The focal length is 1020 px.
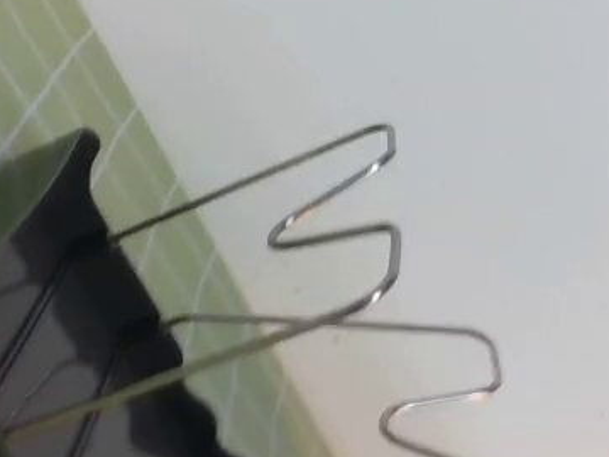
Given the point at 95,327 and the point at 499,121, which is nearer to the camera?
the point at 95,327

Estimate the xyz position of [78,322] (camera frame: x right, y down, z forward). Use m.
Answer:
(-0.094, 0.039, 0.434)

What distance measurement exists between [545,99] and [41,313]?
282 millimetres

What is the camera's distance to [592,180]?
1.801 feet

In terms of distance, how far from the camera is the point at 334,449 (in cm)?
64.3

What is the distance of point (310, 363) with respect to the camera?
61.7cm

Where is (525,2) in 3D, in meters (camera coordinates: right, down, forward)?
(0.113, -0.116, 0.514)

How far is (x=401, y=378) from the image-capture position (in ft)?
2.011

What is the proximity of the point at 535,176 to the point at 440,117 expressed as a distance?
0.203 feet

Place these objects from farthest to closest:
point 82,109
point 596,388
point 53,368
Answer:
1. point 596,388
2. point 82,109
3. point 53,368

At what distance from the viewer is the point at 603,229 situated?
0.560m

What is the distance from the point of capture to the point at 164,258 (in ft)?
1.781

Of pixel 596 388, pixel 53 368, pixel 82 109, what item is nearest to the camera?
pixel 53 368

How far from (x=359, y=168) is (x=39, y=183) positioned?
23.2 centimetres

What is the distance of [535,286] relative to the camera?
57.9 centimetres

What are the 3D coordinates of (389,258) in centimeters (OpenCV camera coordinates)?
(4.9, 1.7, 59.0)

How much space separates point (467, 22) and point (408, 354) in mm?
201

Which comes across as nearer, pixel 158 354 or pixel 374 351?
pixel 158 354

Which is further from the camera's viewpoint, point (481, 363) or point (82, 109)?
point (481, 363)

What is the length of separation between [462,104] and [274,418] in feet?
0.687

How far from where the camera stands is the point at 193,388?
1.692ft

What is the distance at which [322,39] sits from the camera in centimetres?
53.9

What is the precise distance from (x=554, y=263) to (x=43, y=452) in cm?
31.1
